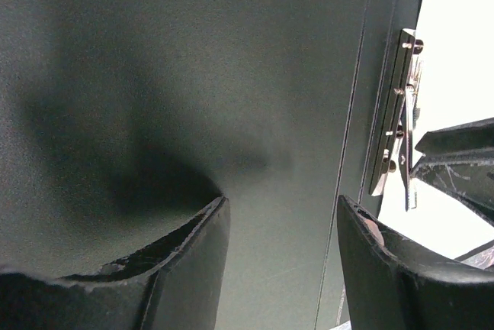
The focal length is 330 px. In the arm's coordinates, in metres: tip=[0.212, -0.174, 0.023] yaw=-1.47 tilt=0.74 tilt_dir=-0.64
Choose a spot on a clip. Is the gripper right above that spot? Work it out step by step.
Clip: pixel (395, 124)
Where the gripper would land: (264, 191)
Error right in the image ≈ 0.087 m
Error up in the image ≈ 0.022 m
Image right, in the arm's axes = (cos(yaw), sin(yaw)) = (cos(-1.47), sin(-1.47)) = (0.101, -0.995)
Image up, in the arm's axes = (-sin(yaw), cos(yaw)) = (0.995, 0.101)
Move = error right × image right + error up × image up = 0.087 × (0.101, -0.995) + 0.022 × (0.995, 0.101) = (0.031, -0.084) m
Target = tip + move = (0.212, -0.174) + (0.031, -0.084) = (0.243, -0.258) m
Distance to move = √(0.031² + (-0.084)²) = 0.090 m
Lined up (within 0.02 m)? 0.090 ≥ 0.02, so no
